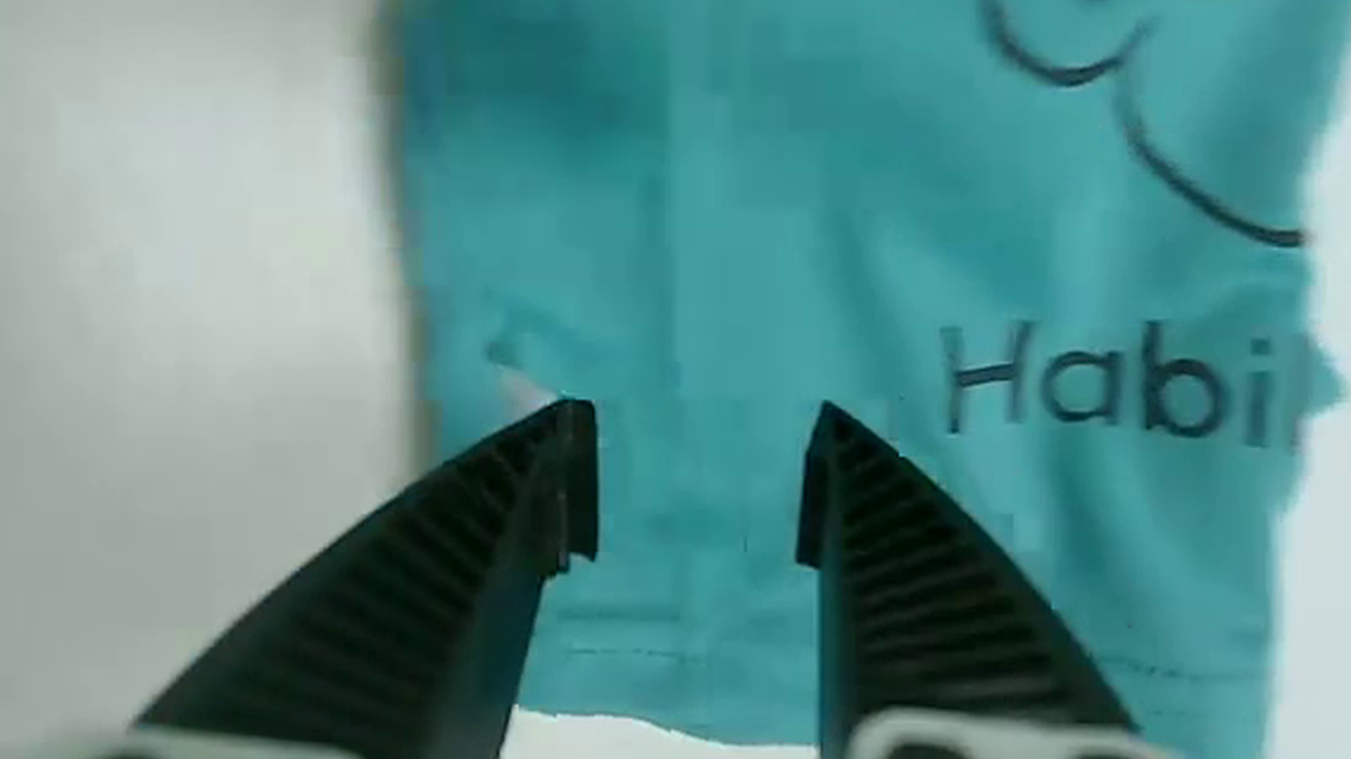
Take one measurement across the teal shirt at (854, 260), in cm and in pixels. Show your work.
Actual size ~ 14.8 cm
Edges: (397, 224), (1310, 297)
Apparent size = sqrt((1310 - 397)**2 + (297 - 224)**2) = 916 px
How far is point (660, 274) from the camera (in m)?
0.168
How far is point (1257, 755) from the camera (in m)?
0.179
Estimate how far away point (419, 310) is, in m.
0.194
